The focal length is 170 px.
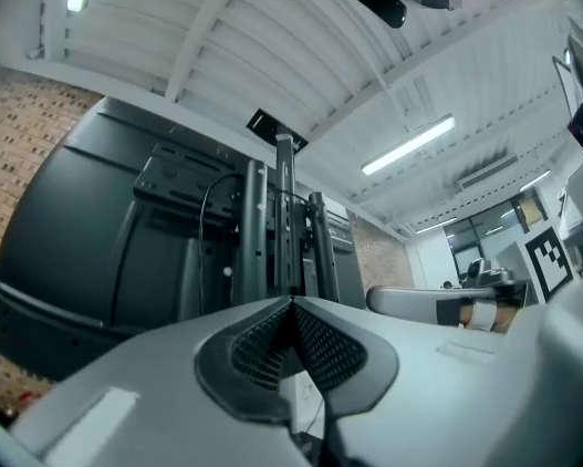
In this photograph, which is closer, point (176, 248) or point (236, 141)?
point (176, 248)

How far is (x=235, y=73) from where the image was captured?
941 mm

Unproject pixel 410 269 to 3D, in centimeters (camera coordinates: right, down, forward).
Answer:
(310.5, 98.7, 381.9)

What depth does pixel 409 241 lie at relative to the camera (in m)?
3.999

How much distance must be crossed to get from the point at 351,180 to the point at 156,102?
2.423 metres

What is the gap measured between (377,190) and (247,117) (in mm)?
2100

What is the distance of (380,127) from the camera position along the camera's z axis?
1.391 m

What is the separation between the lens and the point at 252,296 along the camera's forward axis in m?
0.249

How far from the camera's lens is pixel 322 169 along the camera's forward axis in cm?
201.1

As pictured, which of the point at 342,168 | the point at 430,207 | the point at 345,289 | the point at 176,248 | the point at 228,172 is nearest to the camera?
the point at 176,248

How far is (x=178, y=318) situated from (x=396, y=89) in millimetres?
1763

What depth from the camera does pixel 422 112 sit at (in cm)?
116.1

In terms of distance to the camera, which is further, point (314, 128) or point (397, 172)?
point (397, 172)

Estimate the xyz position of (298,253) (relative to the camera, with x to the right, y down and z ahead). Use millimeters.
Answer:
(16, 49, 396)

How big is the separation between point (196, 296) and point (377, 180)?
2.649m

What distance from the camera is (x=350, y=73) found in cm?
97.2

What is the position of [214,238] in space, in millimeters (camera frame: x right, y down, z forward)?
(-155, 12, 316)

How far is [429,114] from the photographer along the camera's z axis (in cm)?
116.6

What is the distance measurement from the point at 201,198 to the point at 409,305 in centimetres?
32.4

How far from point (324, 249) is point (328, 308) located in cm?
33.1

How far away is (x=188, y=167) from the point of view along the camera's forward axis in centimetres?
27.4

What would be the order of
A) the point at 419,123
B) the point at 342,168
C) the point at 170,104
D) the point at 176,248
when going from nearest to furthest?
1. the point at 176,248
2. the point at 170,104
3. the point at 419,123
4. the point at 342,168

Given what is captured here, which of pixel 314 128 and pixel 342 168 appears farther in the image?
pixel 342 168
